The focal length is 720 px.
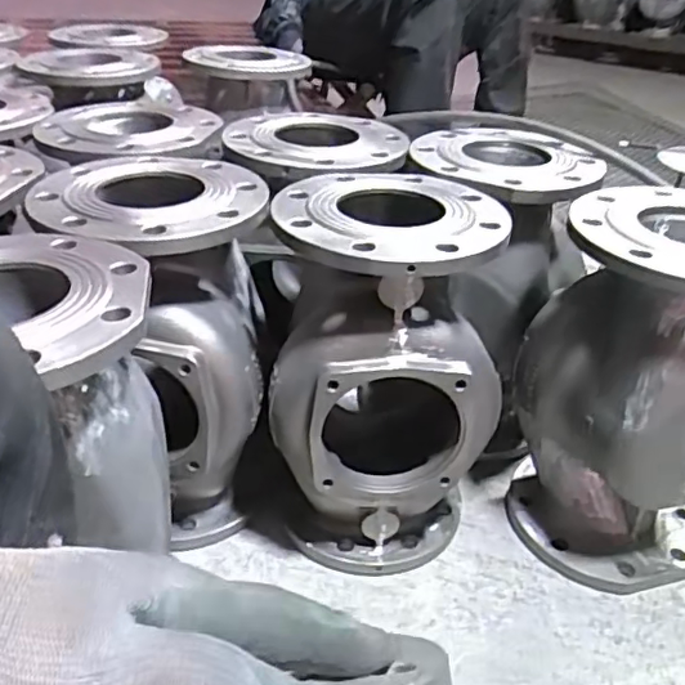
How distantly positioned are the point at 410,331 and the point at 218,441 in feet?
0.685

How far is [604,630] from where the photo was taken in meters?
0.704

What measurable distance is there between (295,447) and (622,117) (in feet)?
6.125

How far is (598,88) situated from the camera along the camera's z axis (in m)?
2.218

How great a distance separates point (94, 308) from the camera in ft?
1.587

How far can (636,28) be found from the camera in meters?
2.511

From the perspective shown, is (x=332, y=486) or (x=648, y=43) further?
(x=648, y=43)

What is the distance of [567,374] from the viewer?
27.40 inches

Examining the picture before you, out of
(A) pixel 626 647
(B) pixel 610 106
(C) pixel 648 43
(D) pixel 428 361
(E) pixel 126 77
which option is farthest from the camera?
(C) pixel 648 43

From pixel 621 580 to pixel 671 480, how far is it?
0.135 meters

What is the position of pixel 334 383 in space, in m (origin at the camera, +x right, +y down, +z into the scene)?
(-0.007, 0.035, 0.624)

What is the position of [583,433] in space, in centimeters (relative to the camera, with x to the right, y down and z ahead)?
(23.0, 8.6, 68.9)

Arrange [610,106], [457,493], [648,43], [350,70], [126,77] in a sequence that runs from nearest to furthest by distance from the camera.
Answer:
1. [457,493]
2. [126,77]
3. [350,70]
4. [610,106]
5. [648,43]

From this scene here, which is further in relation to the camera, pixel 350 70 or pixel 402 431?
pixel 350 70

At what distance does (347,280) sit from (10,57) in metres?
0.769

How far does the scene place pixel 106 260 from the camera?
0.551 meters

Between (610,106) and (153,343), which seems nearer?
(153,343)

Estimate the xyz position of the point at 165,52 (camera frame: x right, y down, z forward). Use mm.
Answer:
(-292, -479, 1195)

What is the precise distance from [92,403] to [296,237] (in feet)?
0.706

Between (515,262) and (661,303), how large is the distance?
0.190 metres

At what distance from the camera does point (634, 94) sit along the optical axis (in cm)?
213.7

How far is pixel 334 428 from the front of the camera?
2.592 feet

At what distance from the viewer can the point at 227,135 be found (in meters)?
0.823
